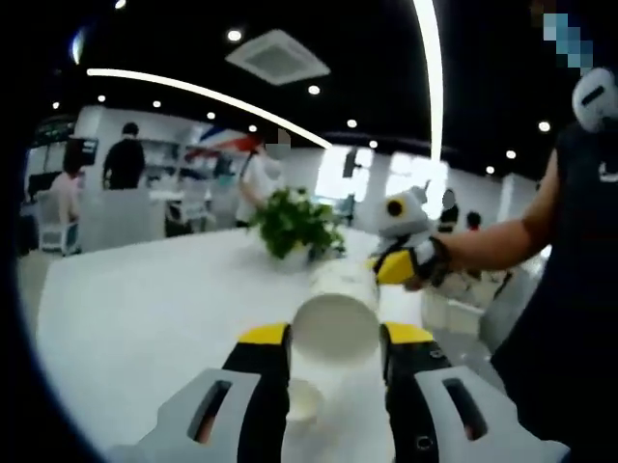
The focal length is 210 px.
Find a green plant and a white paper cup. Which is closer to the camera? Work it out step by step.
Green plant: at (291, 222), depth ≈ 72.4 cm
White paper cup: at (335, 327), depth ≈ 12.0 cm
Compare the depths: 12.0 < 72.4
Closer to the camera: white paper cup
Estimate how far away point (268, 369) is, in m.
0.068
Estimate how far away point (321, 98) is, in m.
3.511
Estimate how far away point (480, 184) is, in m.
4.140
